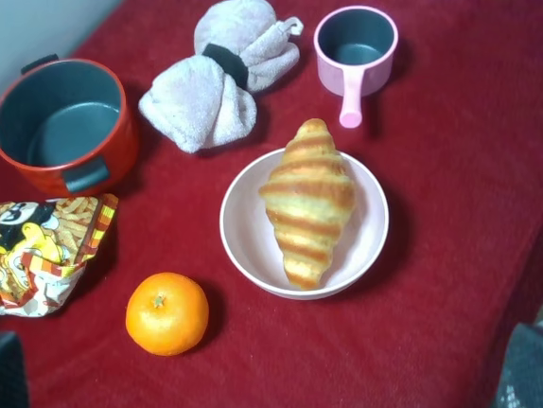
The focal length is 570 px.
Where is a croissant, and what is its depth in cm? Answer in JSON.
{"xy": [308, 193], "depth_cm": 48.7}
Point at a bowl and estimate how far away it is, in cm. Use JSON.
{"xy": [245, 226], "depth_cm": 55.3}
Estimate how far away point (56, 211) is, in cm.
57.7
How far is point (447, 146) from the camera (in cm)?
59.8
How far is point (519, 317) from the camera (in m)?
0.510
